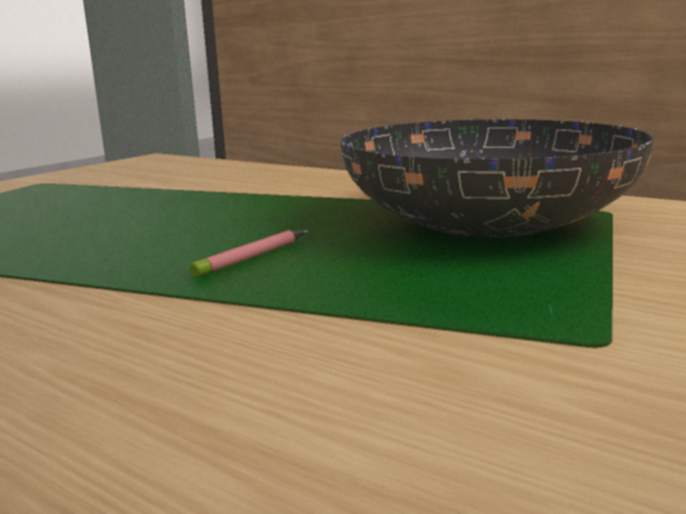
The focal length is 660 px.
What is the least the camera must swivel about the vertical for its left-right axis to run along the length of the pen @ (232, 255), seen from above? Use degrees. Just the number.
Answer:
52
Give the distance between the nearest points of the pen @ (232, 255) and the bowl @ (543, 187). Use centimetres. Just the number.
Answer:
5.6
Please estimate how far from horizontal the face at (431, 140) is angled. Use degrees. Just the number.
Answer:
74
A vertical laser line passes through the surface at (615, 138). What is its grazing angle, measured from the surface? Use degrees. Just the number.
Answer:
8
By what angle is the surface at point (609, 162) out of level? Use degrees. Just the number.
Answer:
87
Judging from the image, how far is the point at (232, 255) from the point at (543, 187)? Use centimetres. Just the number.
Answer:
22.4
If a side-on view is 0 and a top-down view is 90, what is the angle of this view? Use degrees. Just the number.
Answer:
17
